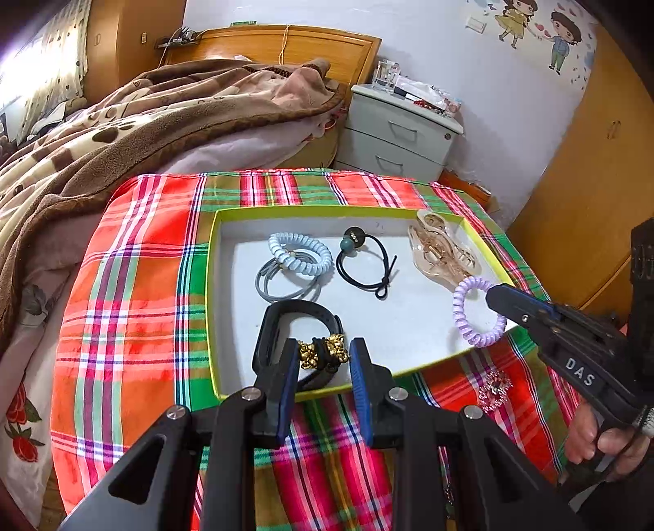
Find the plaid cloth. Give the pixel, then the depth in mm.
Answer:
(135, 286), 159 mm

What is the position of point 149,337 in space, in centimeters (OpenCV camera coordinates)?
(-12.0, 3.9, 14.1)

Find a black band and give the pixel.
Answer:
[293,307]

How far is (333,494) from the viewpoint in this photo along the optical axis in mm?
107

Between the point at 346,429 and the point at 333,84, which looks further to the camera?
the point at 333,84

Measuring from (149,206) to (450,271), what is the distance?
12.24 inches

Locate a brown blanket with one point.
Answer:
(123,123)

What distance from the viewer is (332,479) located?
0.113m

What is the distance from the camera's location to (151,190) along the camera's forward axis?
22.4 cm

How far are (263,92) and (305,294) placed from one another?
0.890 meters

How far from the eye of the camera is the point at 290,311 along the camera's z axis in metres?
0.165

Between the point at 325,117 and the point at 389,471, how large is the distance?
895 millimetres

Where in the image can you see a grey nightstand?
(401,131)

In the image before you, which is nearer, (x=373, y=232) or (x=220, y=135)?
(x=373, y=232)

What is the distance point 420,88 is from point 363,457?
112.1cm

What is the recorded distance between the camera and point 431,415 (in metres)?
0.064

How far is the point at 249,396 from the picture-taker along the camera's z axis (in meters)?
0.073

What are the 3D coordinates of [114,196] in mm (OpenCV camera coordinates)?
(-255, -103, 215)

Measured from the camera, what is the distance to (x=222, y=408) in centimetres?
6.6

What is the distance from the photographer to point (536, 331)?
10.9 centimetres

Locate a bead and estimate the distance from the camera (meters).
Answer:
(354,237), 0.224 meters

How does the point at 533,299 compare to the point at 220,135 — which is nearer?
the point at 533,299

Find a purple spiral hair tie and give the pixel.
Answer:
[470, 323]
